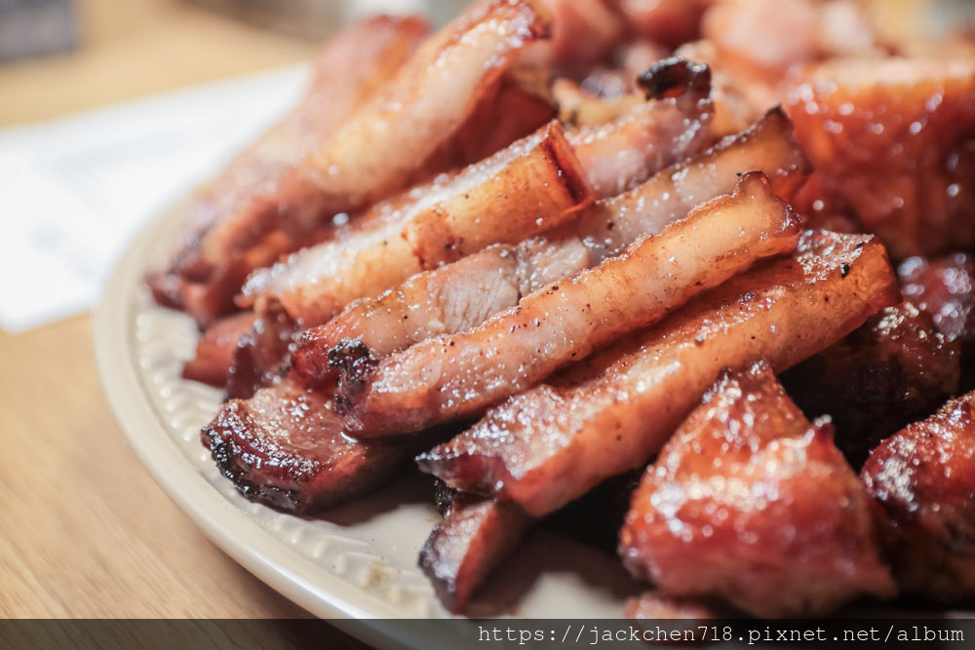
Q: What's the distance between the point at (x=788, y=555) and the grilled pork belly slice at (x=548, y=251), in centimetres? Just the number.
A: 6.9
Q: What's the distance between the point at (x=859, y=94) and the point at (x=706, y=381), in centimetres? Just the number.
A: 9.6
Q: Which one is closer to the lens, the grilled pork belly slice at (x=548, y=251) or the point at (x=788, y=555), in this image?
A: point at (x=788, y=555)
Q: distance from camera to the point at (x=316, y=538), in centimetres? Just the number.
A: 19.2
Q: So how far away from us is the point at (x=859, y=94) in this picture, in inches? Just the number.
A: 9.9
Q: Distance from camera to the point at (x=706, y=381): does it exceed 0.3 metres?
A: Nope
